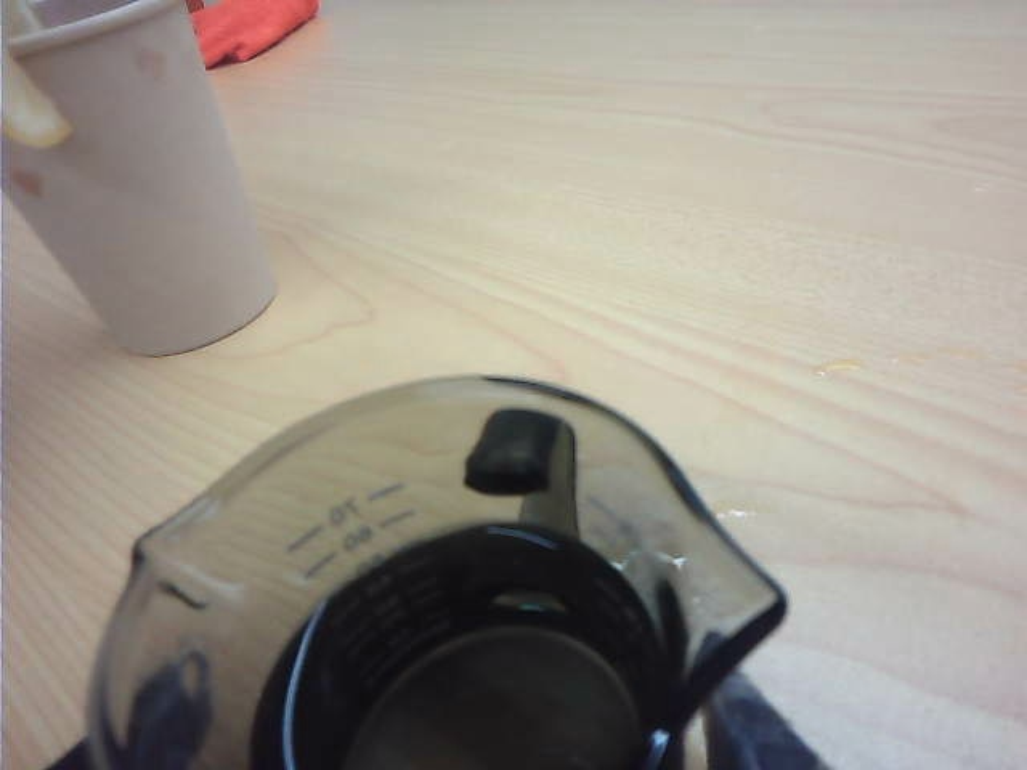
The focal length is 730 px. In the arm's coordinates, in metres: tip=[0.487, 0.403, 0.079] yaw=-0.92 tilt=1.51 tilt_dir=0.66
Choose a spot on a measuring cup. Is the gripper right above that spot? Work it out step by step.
Measuring cup: pixel (435, 595)
Where the gripper would land: below the picture
Offset right in the picture ≈ -0.013 m
Offset up in the picture ≈ 0.035 m
Picture right, in the arm's axes = (cos(yaw), sin(yaw)) = (cos(-0.92), sin(-0.92)) = (0.606, -0.796)
Picture up, in the arm's axes = (-sin(yaw), cos(yaw)) = (0.796, 0.606)
Move = offset right × picture right + offset up × picture up = -0.013 × (0.606, -0.796) + 0.035 × (0.796, 0.606) = (0.020, 0.032) m
New position = tip + move = (0.487, 0.403) + (0.020, 0.032) = (0.507, 0.435) m
Length of the move = √(0.020² + 0.032²) = 0.038 m
Lined up (within 0.02 m)? 0.038 ≥ 0.02, so no
